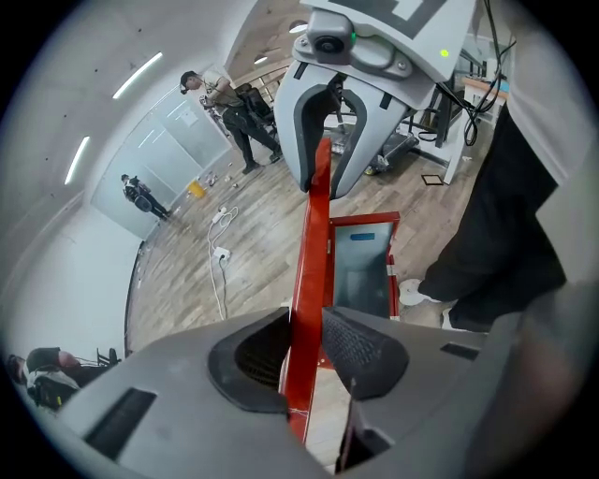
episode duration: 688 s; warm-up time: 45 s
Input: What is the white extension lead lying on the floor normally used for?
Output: supplying power to electrical devices
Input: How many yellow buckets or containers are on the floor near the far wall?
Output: There is one yellow container near the far wall.
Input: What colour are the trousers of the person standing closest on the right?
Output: The trousers are black.
Input: I need to know which is nearer the camera, the surface at (x=365, y=203) or the red lid at (x=314, y=234).
Output: the red lid at (x=314, y=234)
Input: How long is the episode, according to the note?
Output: 688 s
Input: In terms of depth, which comes first from the camera: the surface at (x=252, y=170) or the surface at (x=395, y=151)?
Output: the surface at (x=395, y=151)
